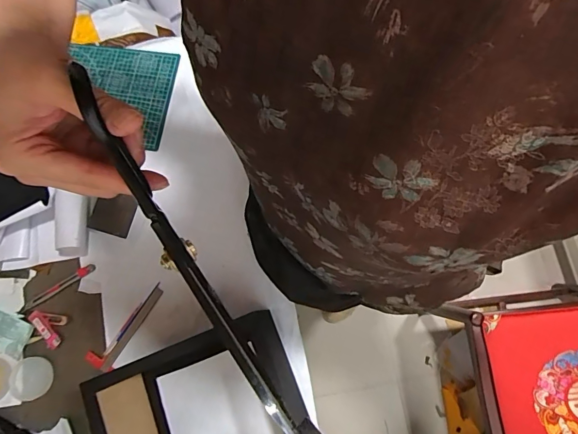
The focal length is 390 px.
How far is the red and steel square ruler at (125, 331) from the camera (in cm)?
70.4
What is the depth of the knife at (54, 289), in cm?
72.9
